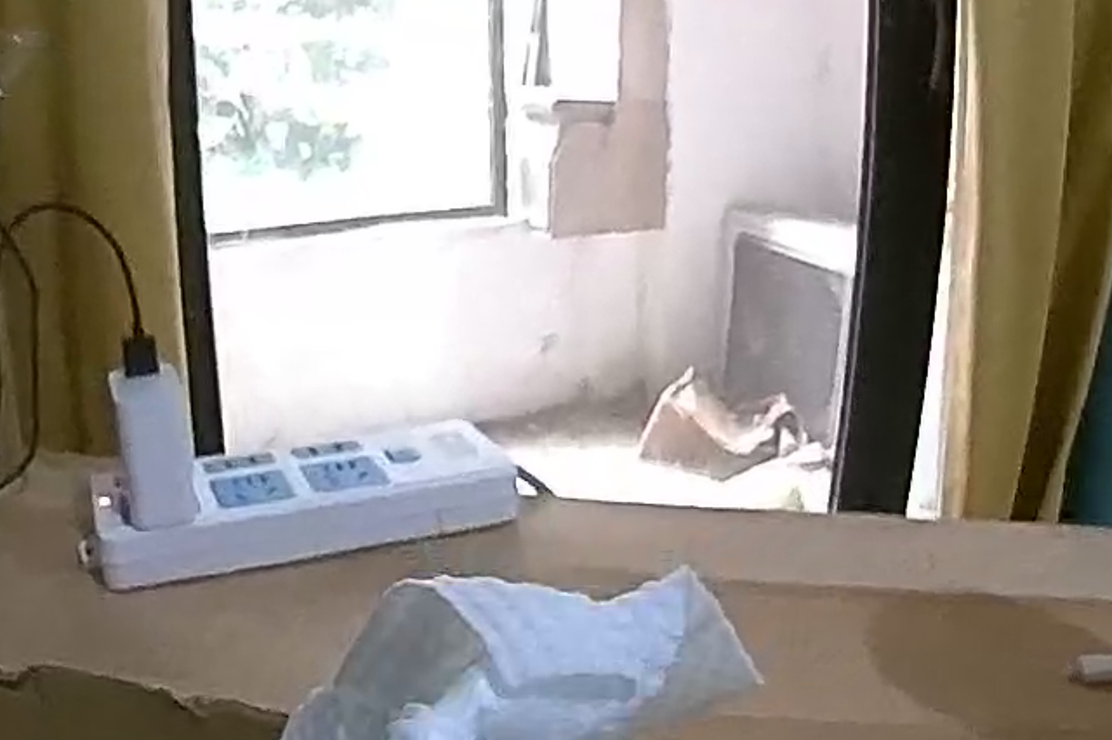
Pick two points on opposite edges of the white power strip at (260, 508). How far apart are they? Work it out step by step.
Physical size ~ 18.8 cm
Opposite edges: (90, 532), (517, 472)
Apparent size = sqrt((517 - 90)**2 + (532 - 472)**2) = 431 px
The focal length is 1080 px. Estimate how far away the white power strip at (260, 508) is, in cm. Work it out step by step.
Depth = focal length * physical size / apparent size = 1080 * 18.8 / 431 = 47.1 cm
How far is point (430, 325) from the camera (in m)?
2.443
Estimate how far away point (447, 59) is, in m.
2.282
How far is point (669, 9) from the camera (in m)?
2.264
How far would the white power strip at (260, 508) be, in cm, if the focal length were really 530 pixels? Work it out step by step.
Depth = focal length * physical size / apparent size = 530 * 18.8 / 431 = 23.1 cm
